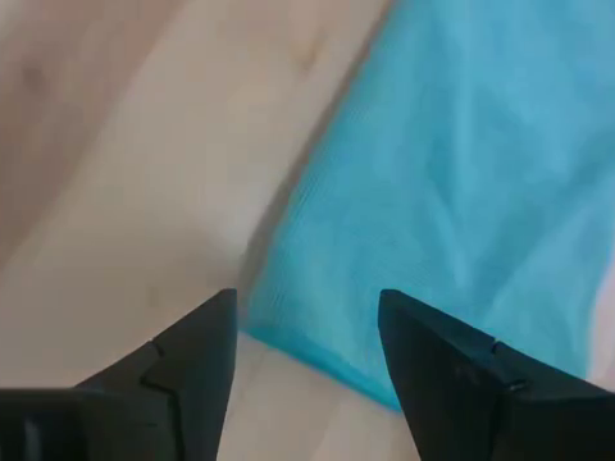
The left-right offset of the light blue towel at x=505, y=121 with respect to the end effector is 11cm right.
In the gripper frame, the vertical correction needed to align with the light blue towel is 4cm up.
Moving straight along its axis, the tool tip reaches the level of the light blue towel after 12cm.
